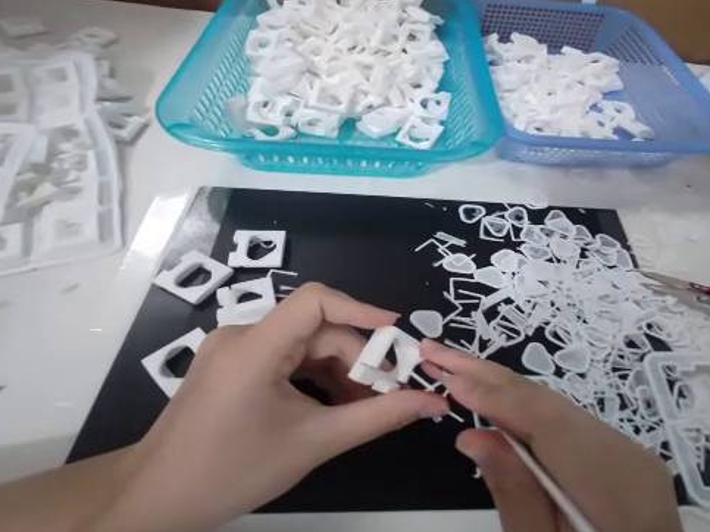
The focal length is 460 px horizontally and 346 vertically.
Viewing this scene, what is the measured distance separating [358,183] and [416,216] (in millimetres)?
52

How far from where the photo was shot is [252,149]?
277mm

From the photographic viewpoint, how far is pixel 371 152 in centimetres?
27.4

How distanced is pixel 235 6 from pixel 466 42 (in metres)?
0.191

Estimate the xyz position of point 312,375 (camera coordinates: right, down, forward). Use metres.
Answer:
(-0.017, 0.062, 0.242)

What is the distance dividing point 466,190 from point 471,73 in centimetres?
12.0

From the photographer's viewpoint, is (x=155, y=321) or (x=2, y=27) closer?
(x=155, y=321)

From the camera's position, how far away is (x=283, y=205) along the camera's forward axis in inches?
12.47

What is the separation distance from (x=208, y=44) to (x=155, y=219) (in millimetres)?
163

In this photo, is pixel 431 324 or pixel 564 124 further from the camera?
pixel 564 124

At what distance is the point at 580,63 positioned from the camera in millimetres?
374

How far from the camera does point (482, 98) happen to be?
0.946 ft

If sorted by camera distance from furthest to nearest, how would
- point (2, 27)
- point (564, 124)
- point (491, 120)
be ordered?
1. point (2, 27)
2. point (564, 124)
3. point (491, 120)

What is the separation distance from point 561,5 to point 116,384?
532 mm

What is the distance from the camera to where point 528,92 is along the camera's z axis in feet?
1.101

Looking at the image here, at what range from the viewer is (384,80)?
32.1cm

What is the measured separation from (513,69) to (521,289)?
0.842 feet

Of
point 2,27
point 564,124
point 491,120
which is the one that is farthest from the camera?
point 2,27

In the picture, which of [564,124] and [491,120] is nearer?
[491,120]

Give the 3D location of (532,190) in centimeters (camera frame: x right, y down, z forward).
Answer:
(13.1, -7.0, 32.1)

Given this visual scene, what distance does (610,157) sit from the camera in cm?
33.2

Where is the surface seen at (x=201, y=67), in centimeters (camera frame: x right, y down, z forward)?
(-10.5, -17.3, 28.7)

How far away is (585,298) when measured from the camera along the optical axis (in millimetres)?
282
